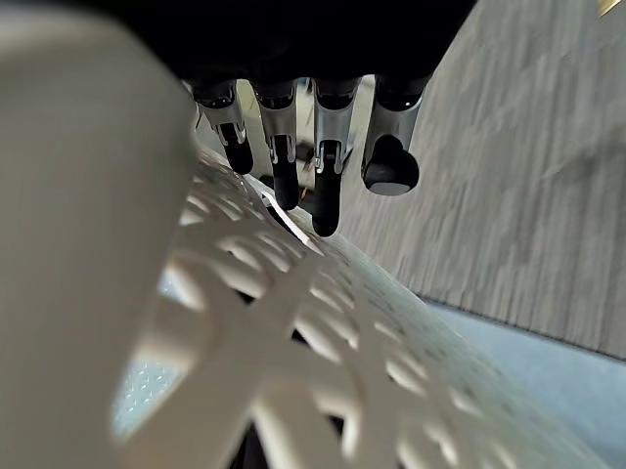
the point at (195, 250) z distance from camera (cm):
10
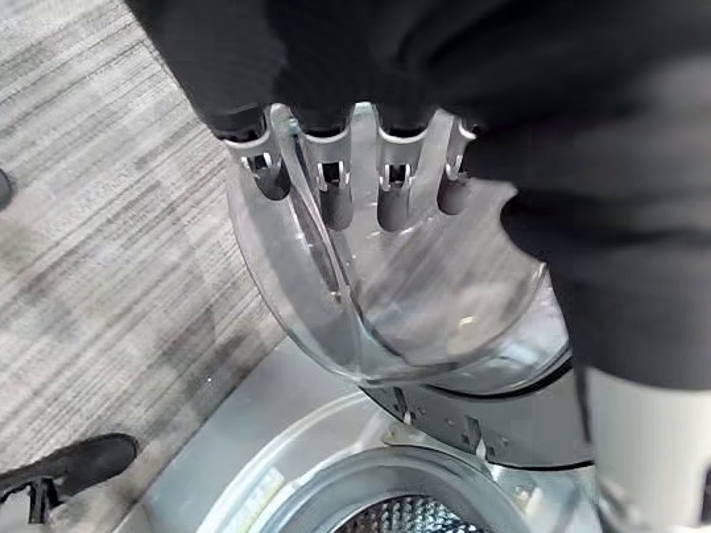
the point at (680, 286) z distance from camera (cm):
6
